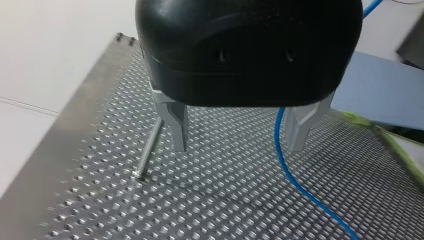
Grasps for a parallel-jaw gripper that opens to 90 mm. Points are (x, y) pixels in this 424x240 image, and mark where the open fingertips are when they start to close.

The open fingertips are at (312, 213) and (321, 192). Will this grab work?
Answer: No

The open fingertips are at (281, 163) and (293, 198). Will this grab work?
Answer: Yes

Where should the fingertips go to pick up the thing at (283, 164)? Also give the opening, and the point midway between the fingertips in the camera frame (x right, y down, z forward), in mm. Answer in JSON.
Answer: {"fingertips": [[282, 190], [294, 172]], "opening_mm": 70, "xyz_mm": [127, 89, 526]}

